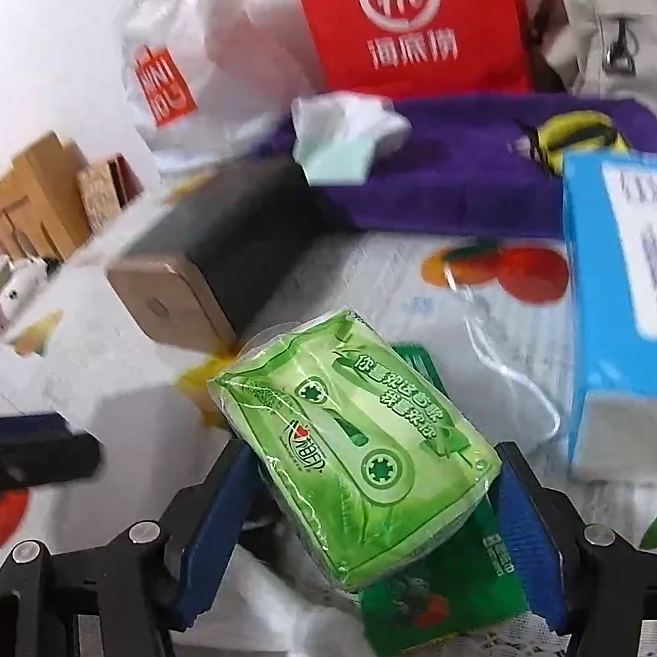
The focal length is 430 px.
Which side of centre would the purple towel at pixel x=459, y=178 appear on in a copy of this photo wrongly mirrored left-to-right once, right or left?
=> left
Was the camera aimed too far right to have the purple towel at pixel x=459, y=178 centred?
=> no
